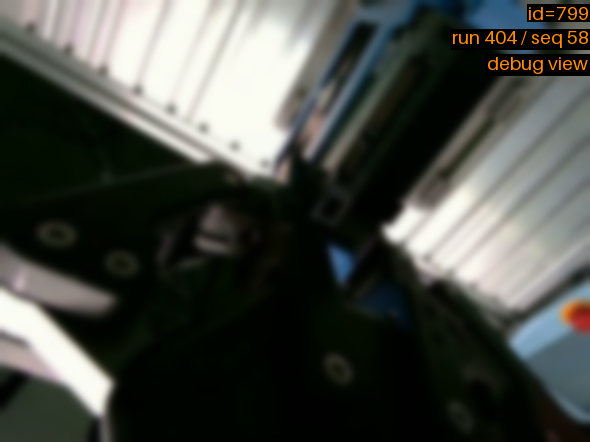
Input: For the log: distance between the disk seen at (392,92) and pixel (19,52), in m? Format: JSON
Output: {"answer_m": 0.442}
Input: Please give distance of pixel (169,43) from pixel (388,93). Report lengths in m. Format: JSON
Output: {"answer_m": 0.337}
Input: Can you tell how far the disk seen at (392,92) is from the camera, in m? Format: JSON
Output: {"answer_m": 0.104}
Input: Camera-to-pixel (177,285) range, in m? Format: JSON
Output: {"answer_m": 1.504}
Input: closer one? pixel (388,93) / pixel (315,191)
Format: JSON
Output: {"answer": "pixel (388,93)"}
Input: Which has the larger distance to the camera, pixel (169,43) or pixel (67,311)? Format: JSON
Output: {"answer": "pixel (169,43)"}
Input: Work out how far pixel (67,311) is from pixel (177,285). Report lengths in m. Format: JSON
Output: {"answer_m": 1.525}
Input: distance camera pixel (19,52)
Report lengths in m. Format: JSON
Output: {"answer_m": 0.380}
